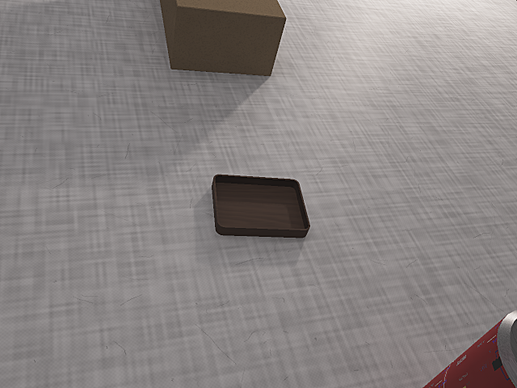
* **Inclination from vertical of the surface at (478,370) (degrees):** 0 deg
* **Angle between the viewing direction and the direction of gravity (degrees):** 45 deg
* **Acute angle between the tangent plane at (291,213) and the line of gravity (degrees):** 90 deg
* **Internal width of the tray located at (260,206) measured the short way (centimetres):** 6.0 centimeters
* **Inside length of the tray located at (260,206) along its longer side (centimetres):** 8.0 centimeters
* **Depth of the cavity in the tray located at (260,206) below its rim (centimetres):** 0.9 centimeters
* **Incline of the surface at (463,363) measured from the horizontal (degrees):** 90 deg
